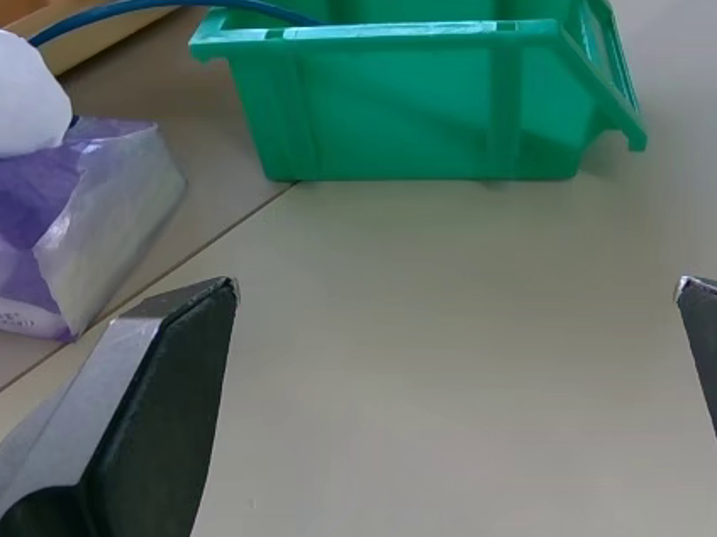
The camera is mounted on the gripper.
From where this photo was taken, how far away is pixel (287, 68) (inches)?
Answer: 10.6 inches.
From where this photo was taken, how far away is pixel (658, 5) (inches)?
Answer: 15.0 inches.
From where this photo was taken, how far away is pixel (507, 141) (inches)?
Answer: 11.0 inches.
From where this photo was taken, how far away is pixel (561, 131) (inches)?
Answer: 10.7 inches.
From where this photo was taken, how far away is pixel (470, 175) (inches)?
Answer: 11.6 inches.
